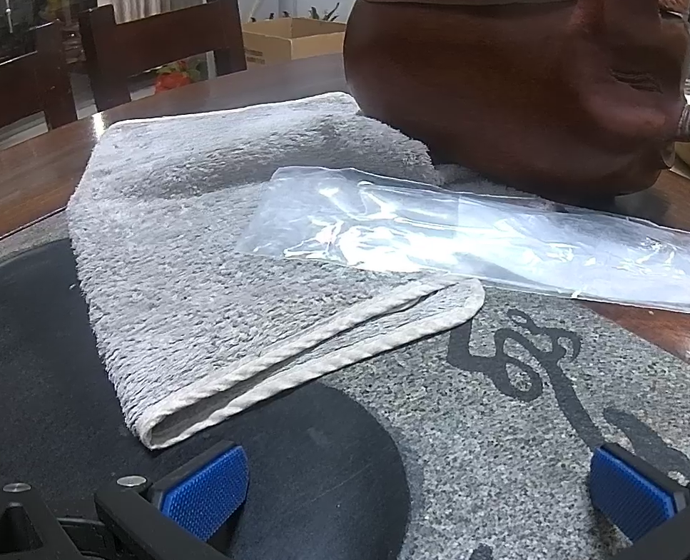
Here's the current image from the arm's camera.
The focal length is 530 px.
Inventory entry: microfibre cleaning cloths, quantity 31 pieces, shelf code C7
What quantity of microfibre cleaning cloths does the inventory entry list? The entry lists 31 pieces.
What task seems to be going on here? Folding or handling a cloth
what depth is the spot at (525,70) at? 21.7 cm
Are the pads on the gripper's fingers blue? Yes, the pads on both gripper fingers are blue.
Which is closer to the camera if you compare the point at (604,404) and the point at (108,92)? The point at (604,404)
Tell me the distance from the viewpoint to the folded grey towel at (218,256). 20.9 cm
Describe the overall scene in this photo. A fluffy grey cloth with pale trim lies folded on a table, partly over a speckled grey surface with black markings. A clear plastic sleeve rests across it, and a large, glossy reddish-brown object stands behind. Wooden chairs and a cardboard box are in the background, and two blue-padded gripper fingers show at the bottom.
